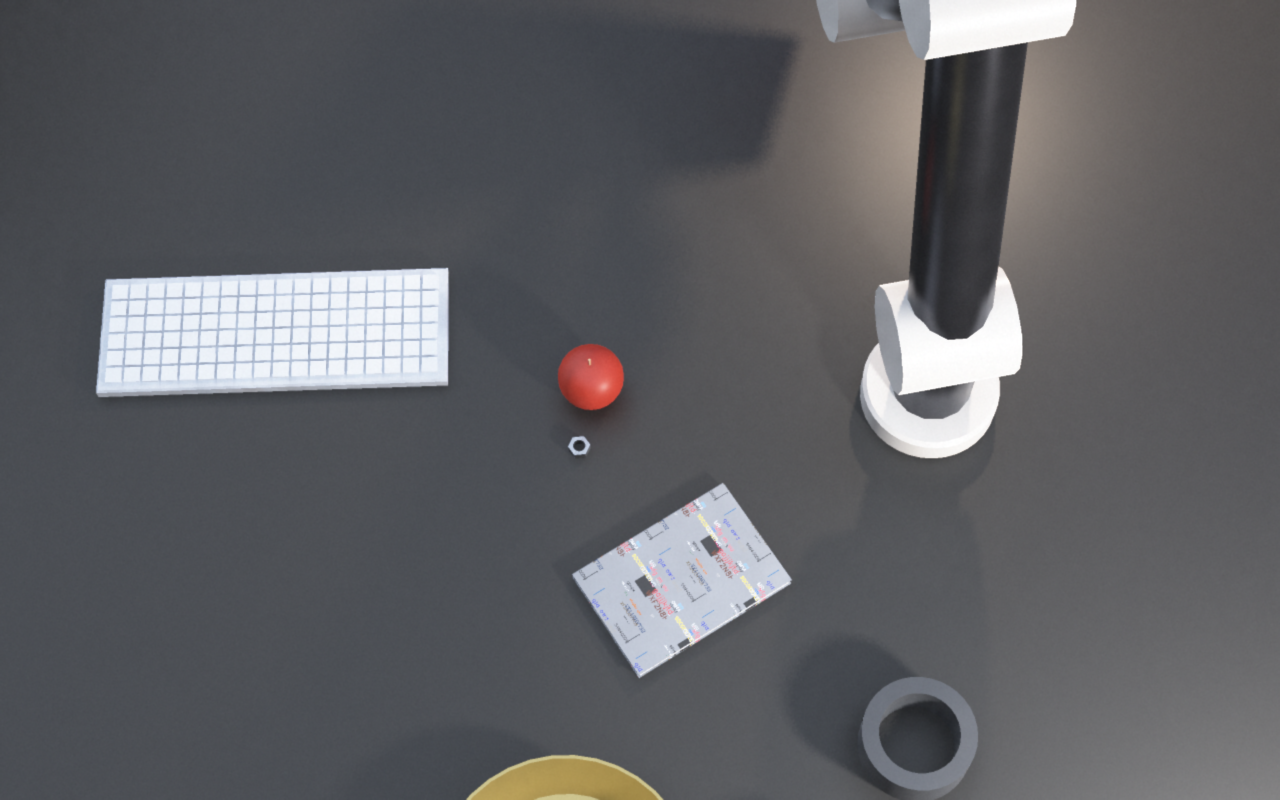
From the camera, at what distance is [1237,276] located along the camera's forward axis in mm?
2142

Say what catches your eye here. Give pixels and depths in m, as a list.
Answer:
- book (681, 579): 2.002 m
- nut (576, 442): 2.069 m

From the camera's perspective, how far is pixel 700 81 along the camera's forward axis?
2.246 m

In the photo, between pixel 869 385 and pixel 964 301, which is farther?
pixel 869 385

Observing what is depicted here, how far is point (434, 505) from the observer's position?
2049mm

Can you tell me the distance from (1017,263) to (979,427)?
0.696 ft

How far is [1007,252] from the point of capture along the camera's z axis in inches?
84.91

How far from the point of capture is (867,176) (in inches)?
86.45

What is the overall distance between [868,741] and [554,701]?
30.3 cm

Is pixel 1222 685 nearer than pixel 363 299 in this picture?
Yes

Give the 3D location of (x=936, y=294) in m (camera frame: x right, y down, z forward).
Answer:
(0.268, -0.095, 1.850)

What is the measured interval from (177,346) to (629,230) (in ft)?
1.592

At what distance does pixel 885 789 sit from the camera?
1.916 meters

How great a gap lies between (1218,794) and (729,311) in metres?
0.678

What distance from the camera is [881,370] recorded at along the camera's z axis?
6.774 feet

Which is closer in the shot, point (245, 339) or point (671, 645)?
point (671, 645)

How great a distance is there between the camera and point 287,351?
2.101m

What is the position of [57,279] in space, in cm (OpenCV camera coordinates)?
(-61.3, -12.7, 215.6)
